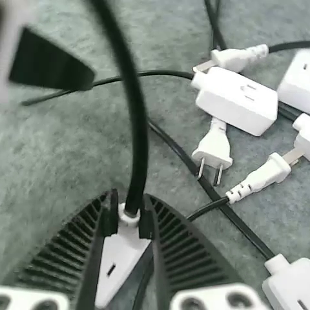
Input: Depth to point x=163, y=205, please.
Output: approx. 12.1 cm
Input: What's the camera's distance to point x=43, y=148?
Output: approx. 20.1 cm
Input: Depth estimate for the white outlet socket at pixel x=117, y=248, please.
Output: approx. 15.0 cm
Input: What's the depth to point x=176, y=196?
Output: approx. 18.7 cm
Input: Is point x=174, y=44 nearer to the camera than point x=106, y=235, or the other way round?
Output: point x=106, y=235
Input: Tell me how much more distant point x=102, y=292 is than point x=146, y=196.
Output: approx. 2.2 cm
